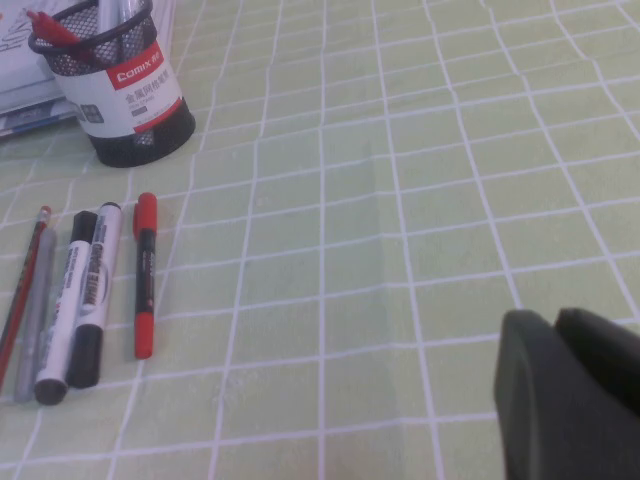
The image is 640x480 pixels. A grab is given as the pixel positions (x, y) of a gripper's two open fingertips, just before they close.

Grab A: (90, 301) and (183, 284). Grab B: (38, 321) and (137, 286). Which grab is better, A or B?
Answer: B

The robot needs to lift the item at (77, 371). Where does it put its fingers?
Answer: [[49, 305], [130, 282]]

